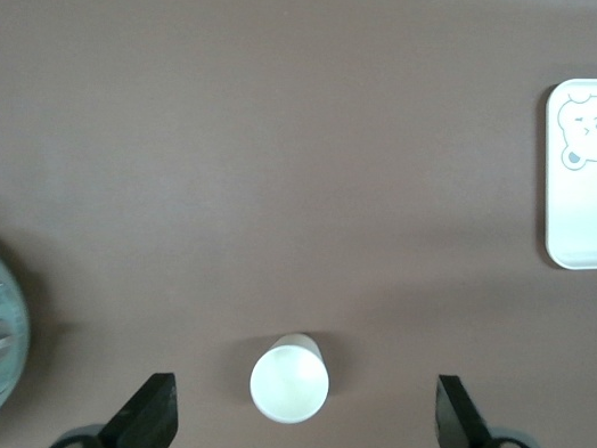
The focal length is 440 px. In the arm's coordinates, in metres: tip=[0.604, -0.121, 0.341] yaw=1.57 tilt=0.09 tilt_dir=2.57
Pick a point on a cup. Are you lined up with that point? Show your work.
Cup: pixel (288, 383)
Spot straight below the gripper: (311, 282)
Error right in the image ≈ -0.023 m
Error up in the image ≈ -0.088 m
Image right, in the arm's axes = (cos(yaw), sin(yaw)) = (cos(1.57), sin(1.57)) = (0.001, 1.000)
Image up, in the arm's axes = (-sin(yaw), cos(yaw)) = (-1.000, 0.001)
Move = error right × image right + error up × image up = -0.023 × (0.001, 1.000) + (-0.088) × (-1.000, 0.001) = (0.088, -0.023) m
Goal = tip + move = (0.604, -0.121) + (0.088, -0.023) = (0.692, -0.144) m
Distance to move = √(0.088² + (-0.023)²) = 0.091 m
Lined up (within 0.02 m)? 0.091 ≥ 0.02, so no
